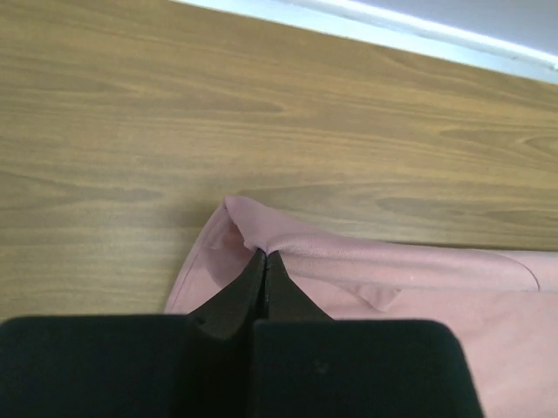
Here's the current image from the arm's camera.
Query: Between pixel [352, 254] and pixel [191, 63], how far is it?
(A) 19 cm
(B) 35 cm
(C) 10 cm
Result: (A)
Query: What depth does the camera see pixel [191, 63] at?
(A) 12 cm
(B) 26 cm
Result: (B)
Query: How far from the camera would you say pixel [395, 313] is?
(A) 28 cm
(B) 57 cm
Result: (A)
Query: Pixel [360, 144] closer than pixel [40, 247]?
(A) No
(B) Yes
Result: (A)
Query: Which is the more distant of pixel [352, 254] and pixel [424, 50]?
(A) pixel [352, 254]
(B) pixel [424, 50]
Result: (B)
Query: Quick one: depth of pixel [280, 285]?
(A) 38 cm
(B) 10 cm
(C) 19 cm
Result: (B)
